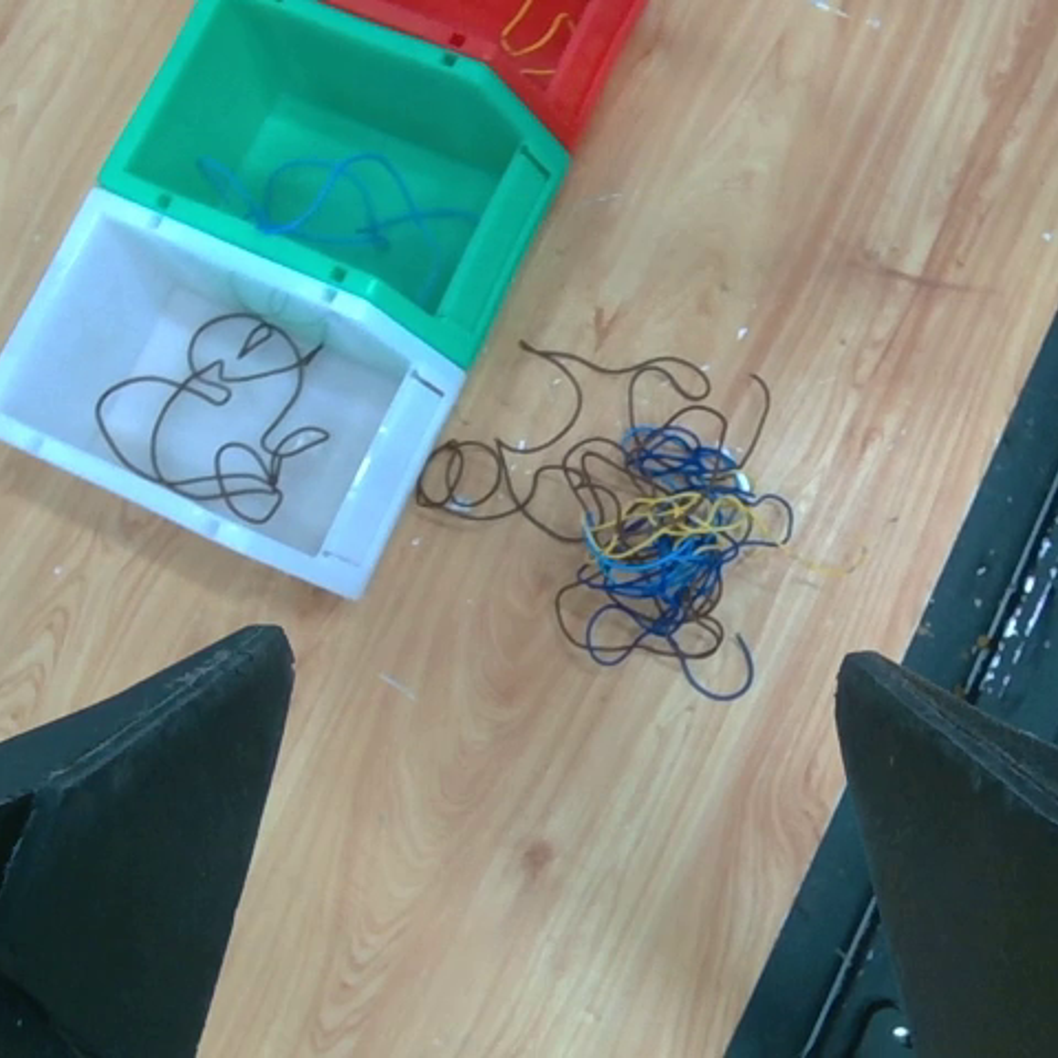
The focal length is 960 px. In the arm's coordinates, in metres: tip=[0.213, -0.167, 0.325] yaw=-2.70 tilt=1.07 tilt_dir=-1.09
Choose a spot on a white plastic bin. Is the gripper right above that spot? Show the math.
White plastic bin: pixel (139, 281)
Going straight down, the gripper lands at: (613, 702)
Offset right in the image ≈ -0.232 m
Offset up in the image ≈ 0.199 m
Image right, in the arm's axes = (cos(yaw), sin(yaw)) = (cos(-2.70), sin(-2.70)) = (-0.904, -0.427)
Image up, in the arm's axes = (-sin(yaw), cos(yaw)) = (0.427, -0.904)
Move = offset right · image right + offset up · image up = -0.232 · (-0.904, -0.427) + 0.199 · (0.427, -0.904) = (0.295, -0.081) m
Target = tip + move = (0.213, -0.167) + (0.295, -0.081) = (0.508, -0.248) m
Length of the move = √(0.295² + (-0.081)²) = 0.306 m
Lined up (within 0.02 m)? 0.306 ≥ 0.02, so no
